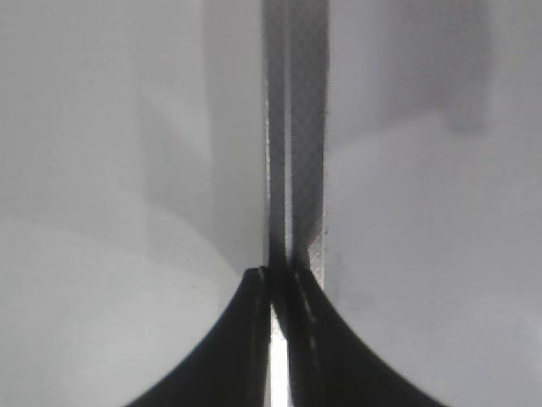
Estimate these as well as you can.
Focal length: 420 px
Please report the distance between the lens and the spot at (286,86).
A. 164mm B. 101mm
B
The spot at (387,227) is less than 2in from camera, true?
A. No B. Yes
A
